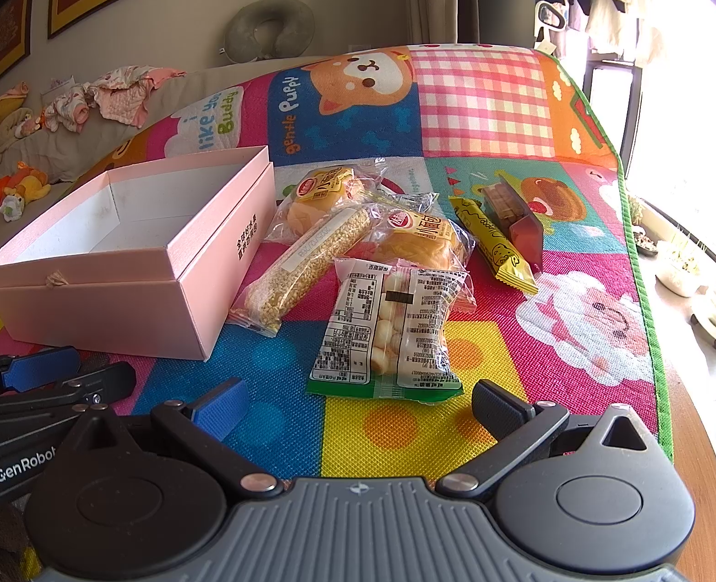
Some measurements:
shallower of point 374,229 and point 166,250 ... point 166,250
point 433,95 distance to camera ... 38 cm
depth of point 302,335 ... 18 cm
